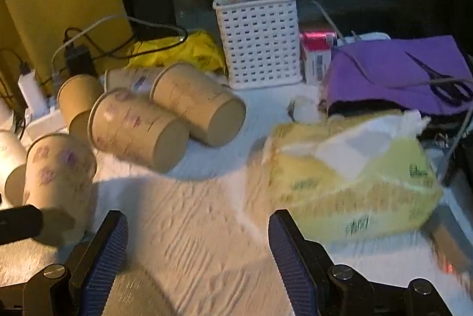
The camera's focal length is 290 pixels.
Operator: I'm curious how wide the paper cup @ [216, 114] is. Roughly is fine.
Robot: about 2 inches
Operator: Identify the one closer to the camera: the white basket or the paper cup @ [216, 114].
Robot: the paper cup
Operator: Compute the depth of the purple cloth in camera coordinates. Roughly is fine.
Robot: about 11 inches
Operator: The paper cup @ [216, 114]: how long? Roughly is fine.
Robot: about 4 inches
